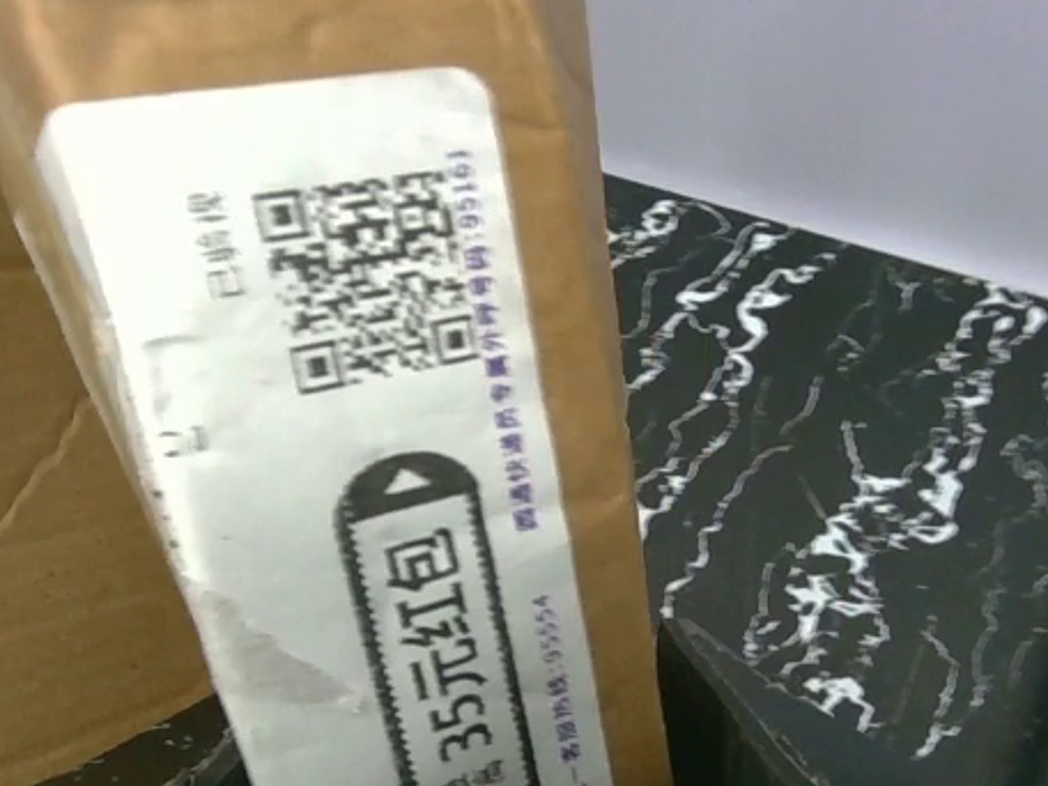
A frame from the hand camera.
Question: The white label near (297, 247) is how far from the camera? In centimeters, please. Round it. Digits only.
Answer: 7

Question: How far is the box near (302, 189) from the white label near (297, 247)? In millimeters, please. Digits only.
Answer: 4

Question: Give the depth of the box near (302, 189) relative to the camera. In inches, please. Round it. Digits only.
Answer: 3

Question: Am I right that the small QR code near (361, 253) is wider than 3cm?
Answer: No

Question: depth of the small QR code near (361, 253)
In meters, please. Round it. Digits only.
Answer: 0.07

